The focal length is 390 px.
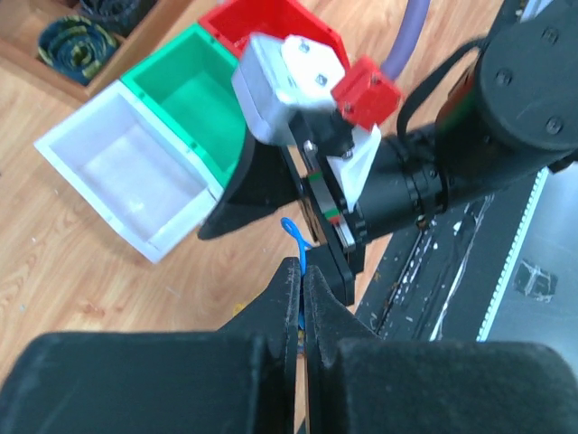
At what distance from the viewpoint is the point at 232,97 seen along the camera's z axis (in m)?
0.552

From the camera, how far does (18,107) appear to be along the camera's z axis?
533mm

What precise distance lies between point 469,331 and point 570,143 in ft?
1.339

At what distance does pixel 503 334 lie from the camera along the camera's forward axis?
491mm

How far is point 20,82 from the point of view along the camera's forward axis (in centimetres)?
54.2

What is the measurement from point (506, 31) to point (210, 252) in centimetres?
41.2

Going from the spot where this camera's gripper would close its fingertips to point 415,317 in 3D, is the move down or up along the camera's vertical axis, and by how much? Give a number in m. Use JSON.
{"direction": "down", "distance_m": 0.110}

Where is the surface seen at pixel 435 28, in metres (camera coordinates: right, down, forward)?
(0.234, -0.300, 0.612)

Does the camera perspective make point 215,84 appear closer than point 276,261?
No

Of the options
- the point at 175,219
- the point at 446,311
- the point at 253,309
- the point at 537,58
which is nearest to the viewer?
the point at 253,309

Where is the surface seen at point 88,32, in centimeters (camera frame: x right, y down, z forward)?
(-26.1, -24.0, 51.4)

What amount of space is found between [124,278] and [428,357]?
0.505m

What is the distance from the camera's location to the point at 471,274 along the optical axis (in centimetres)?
51.0

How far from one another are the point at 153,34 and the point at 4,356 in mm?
448

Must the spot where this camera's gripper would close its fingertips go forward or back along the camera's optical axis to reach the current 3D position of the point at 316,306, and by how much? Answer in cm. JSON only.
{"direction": "back", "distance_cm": 5.1}

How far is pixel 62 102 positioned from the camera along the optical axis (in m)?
0.539

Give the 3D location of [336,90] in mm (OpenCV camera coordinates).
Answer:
(17, -45, 139)

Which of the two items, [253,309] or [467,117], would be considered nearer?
[253,309]

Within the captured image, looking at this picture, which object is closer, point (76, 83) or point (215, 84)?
point (76, 83)

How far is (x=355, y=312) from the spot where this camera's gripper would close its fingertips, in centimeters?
37.1

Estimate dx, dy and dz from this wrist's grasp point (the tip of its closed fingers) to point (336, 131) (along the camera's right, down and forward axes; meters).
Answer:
(0.014, -0.054, 0.005)

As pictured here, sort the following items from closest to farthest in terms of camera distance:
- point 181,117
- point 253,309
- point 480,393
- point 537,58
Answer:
point 480,393, point 253,309, point 537,58, point 181,117

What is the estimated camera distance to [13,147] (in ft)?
1.701

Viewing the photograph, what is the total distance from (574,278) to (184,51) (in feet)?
1.982

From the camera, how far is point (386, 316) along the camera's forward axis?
0.498 meters

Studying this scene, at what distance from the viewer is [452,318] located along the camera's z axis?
493mm

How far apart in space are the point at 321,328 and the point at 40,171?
0.547 meters
